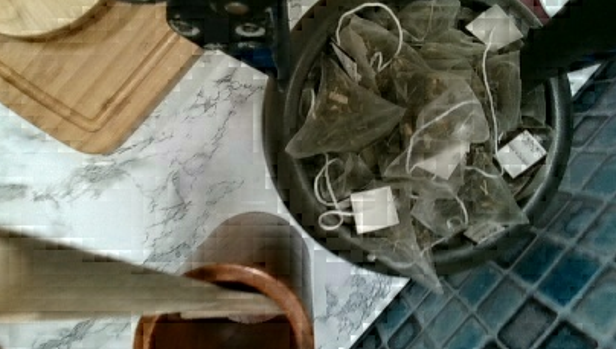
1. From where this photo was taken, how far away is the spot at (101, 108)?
34.9cm
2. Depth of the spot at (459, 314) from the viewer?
31.4cm
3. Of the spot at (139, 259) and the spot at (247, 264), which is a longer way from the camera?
the spot at (139, 259)
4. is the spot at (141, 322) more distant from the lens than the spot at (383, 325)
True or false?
false
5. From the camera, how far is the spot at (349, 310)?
38.6cm
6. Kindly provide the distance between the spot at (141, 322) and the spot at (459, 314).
20.1cm
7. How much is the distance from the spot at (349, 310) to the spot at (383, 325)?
3.3cm
